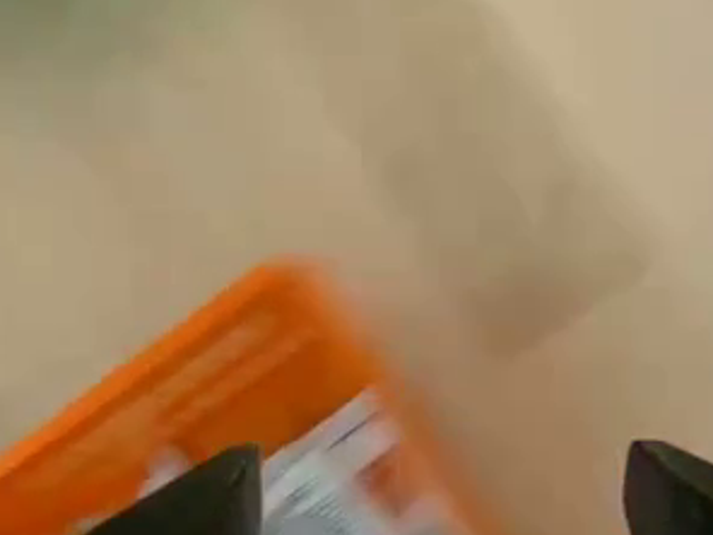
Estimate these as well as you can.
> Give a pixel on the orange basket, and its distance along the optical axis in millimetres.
<193, 422>, 210mm
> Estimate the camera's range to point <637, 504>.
99mm.
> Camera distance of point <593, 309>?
194mm.
